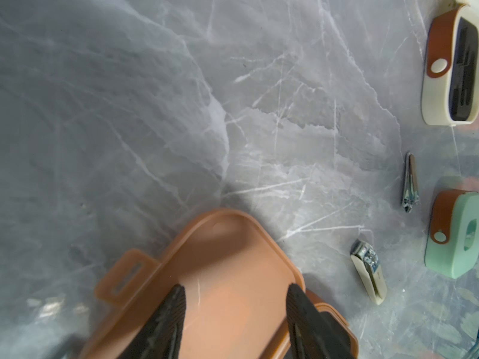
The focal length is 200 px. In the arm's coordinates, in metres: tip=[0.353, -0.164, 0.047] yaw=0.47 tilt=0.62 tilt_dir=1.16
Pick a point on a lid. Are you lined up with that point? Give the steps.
Lid: pixel (226, 264)
Spot straight below the gripper: (219, 270)
Error right in the image: about 0.004 m
Error up in the image: about 0.003 m
Image right, in the arm's axes = (cos(yaw), sin(yaw)) = (cos(0.47), sin(0.47)) = (0.892, 0.453)
Image up, in the arm's axes = (-sin(yaw), cos(yaw)) = (-0.453, 0.892)
Move = error right * image right + error up * image up = 0.004 * (0.892, 0.453) + 0.003 * (-0.453, 0.892) = (0.002, 0.004) m
Goal = tip + move = (0.353, -0.164) + (0.002, 0.004) = (0.355, -0.160) m
Length of the move = sqrt(0.002^2 + 0.004^2) = 0.004 m
Lined up (within 0.02 m)? 0.004 < 0.02, so yes
